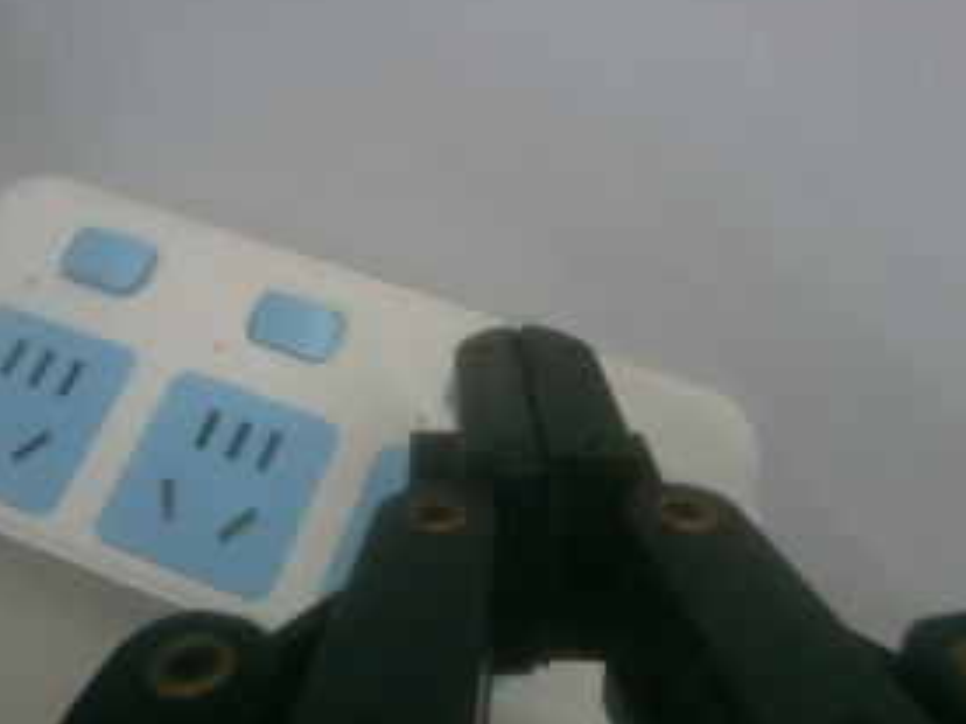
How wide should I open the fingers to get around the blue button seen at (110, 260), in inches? 0.5
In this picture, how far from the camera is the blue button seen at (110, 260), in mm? 154
